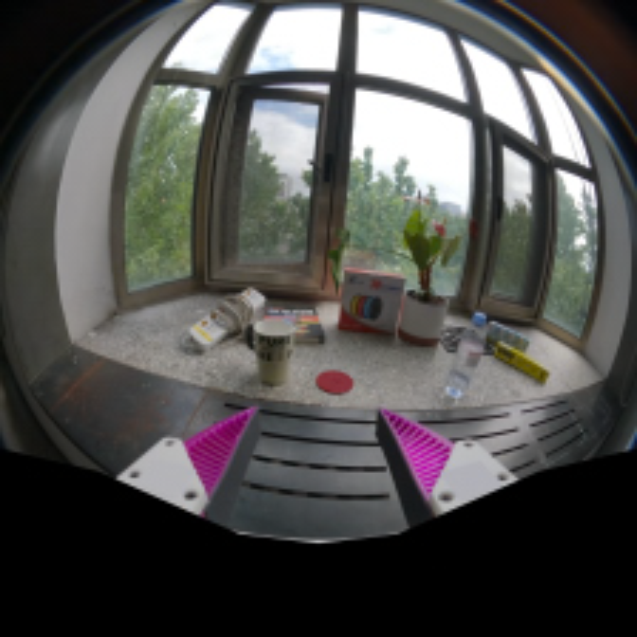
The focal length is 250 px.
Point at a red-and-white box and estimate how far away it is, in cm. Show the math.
Location: (371, 302)
Edges: (341, 297), (400, 306)
Size in the image = √((400 − 341)² + (306 − 297)²) = 60 px
Actual size ≈ 20.7 cm
Depth = focal length × actual size / size in the image = 250 × 20.7 / 60 = 86.2 cm
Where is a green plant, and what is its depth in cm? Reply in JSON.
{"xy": [425, 240], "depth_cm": 67.8}
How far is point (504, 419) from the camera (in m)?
0.439
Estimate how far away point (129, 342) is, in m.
0.619
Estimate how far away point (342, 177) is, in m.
0.939
